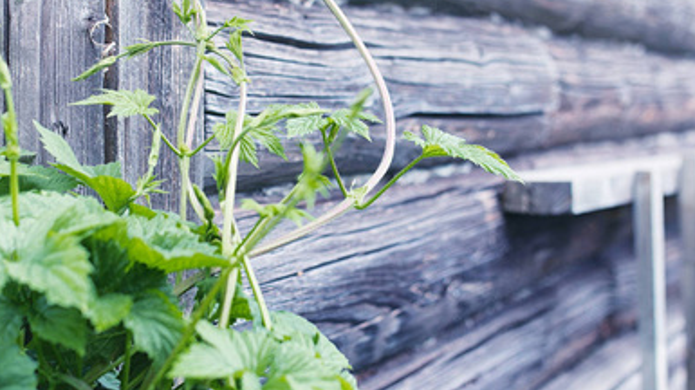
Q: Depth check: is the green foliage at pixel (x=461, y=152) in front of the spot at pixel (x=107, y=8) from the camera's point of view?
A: yes
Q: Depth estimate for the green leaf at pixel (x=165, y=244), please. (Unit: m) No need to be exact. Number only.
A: 0.68
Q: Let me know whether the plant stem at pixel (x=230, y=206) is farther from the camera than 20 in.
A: yes
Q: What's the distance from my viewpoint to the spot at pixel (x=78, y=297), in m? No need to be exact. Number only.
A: 0.59
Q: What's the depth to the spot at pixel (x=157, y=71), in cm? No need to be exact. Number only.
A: 94
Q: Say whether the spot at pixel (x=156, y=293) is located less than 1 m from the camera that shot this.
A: yes
